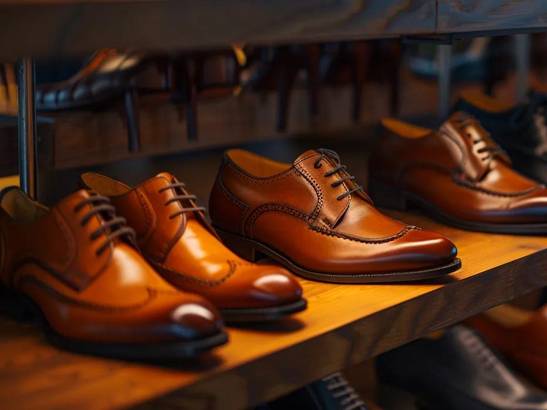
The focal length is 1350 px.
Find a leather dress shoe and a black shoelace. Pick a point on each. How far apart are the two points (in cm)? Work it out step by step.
Leather dress shoe: at (320, 223), depth ≈ 148.0 cm
Black shoelace: at (106, 223), depth ≈ 132.2 cm
Gap across the image ≈ 19.7 cm
Depth gap = 148.0 - 132.2 = 15.8 cm
Straight-line distance = sqrt(gap across the image^2 + depth gap^2) = sqrt(19.7^2 + 15.8^2) = 25.3 cm
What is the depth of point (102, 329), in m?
1.266
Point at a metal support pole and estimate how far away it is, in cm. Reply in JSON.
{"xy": [26, 128], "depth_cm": 155.8}
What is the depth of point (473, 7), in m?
1.479
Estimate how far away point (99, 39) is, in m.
1.124
